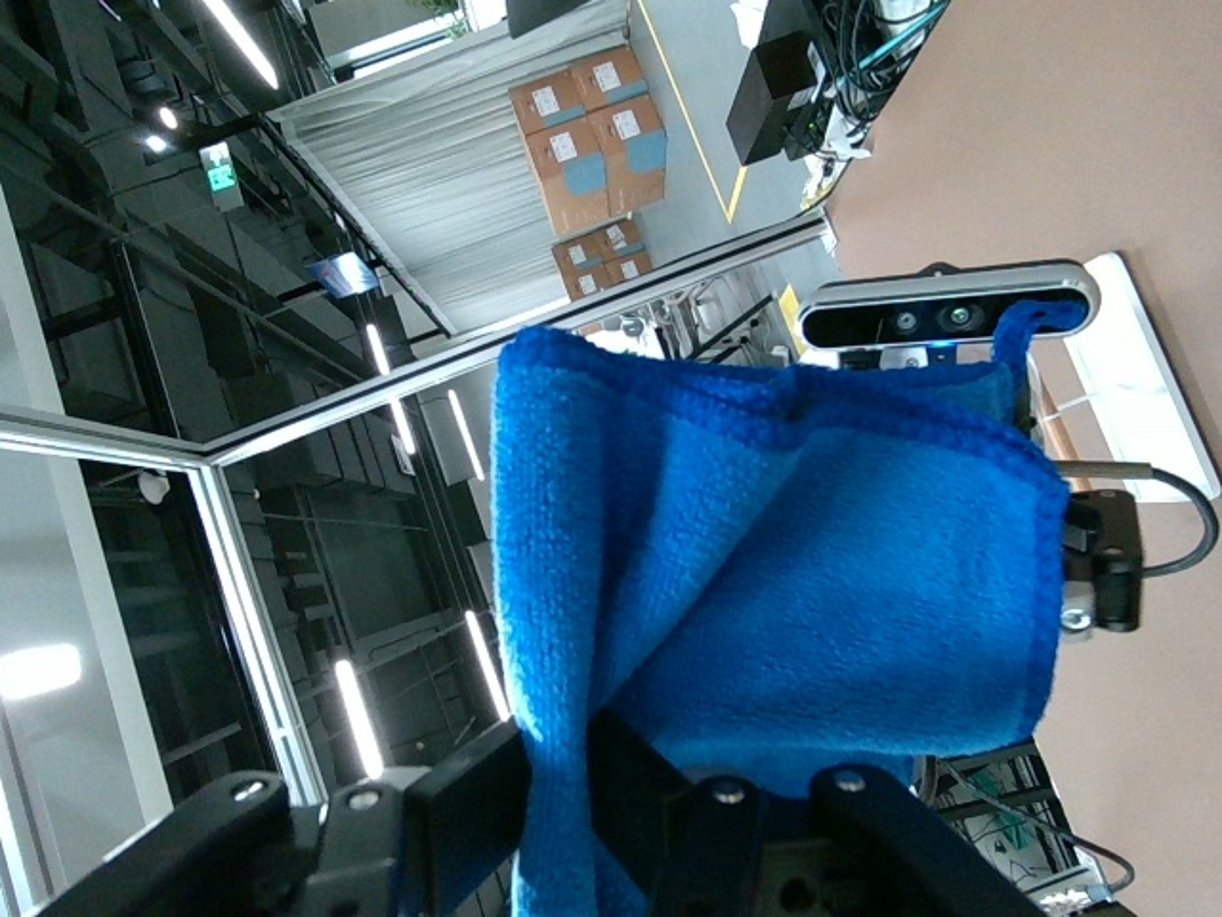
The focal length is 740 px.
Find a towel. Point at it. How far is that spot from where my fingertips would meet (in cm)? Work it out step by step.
Where the fingertips would meet: at (567, 730), depth ≈ 16.4 cm
Towel: at (795, 564), depth ≈ 14.4 cm
Forward = object depth - fingertip depth = 14.4 - 16.4 = -2.0 cm
Right of the fingertips ≈ 4.6 cm
Down from the fingertips ≈ -4.0 cm
Total distance = sqrt(forward^2 + right^2 + down^2) = sqrt((-2.0)^2 + 4.6^2 + (-4.0)^2) = 6.4 cm
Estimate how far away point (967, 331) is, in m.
0.269
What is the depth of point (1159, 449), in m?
0.701
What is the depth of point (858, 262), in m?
1.214
